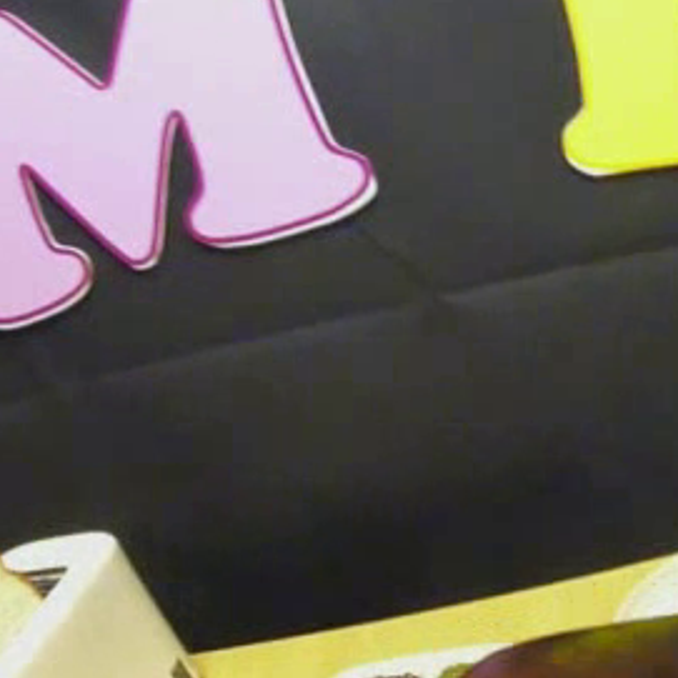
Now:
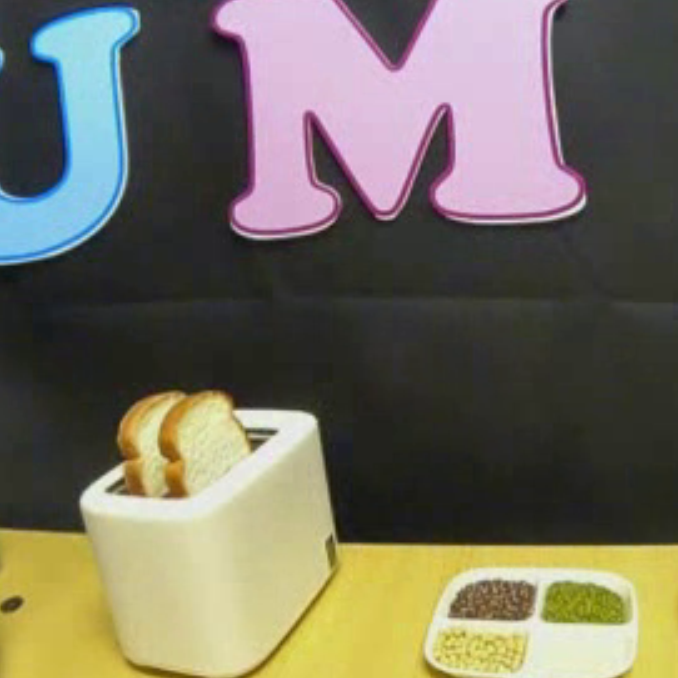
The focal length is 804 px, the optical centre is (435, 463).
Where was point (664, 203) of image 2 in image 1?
[475, 163]
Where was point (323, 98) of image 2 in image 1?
[34, 144]
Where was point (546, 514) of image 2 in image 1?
[435, 562]
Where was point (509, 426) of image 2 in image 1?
[362, 471]
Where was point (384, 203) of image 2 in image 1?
[138, 250]
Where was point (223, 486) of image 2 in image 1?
[6, 664]
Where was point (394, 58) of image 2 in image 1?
[100, 74]
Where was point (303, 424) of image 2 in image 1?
[99, 548]
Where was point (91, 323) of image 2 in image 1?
out of view
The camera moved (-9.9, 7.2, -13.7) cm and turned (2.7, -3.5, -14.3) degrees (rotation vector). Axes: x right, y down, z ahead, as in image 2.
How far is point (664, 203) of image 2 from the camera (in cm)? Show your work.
Same point in image 1: (475, 163)
Lens distortion: too large to triangulate
Depth ≈ 71.9 cm
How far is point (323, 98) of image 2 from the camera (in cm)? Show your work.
Same point in image 1: (34, 144)
Lens distortion: too large to triangulate
Depth ≈ 70.0 cm
